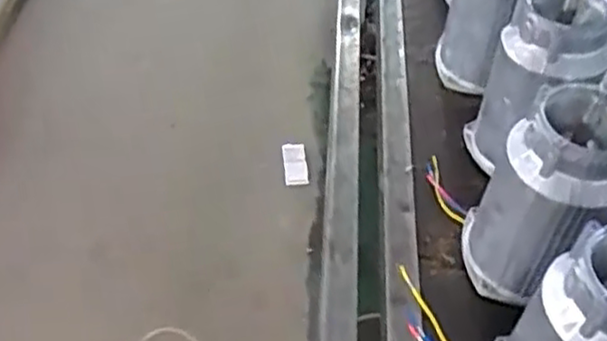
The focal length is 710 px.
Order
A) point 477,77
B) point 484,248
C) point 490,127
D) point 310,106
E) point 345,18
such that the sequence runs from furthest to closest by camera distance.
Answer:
point 310,106 → point 345,18 → point 477,77 → point 490,127 → point 484,248

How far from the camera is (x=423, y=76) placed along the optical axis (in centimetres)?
100.4

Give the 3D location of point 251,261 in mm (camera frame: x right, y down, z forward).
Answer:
(-147, 256, 1975)

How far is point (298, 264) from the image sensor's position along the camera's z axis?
1.950 m

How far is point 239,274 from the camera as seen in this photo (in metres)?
1.968

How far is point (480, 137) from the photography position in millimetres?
889

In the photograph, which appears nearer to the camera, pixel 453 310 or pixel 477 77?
pixel 453 310

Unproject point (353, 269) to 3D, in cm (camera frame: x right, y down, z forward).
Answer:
(5.2, 10.4, 74.2)

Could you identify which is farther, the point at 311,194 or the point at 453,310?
the point at 311,194

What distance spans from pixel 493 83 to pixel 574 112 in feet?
0.601

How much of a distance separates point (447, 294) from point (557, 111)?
0.230 metres

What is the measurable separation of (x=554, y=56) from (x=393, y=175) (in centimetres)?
23.8

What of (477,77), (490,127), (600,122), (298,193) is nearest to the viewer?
(600,122)

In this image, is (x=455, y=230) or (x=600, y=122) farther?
(x=455, y=230)

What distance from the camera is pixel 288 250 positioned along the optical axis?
6.430 feet

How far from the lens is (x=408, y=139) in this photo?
0.953 meters

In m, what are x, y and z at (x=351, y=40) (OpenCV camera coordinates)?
(0.073, -0.198, 1.079)

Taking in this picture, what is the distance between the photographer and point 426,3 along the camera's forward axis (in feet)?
3.793

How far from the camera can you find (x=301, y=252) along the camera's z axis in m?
1.939

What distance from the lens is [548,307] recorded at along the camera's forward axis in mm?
547

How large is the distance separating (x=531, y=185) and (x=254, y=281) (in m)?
1.393

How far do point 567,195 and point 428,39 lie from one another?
20.84 inches

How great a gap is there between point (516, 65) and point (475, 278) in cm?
23.9
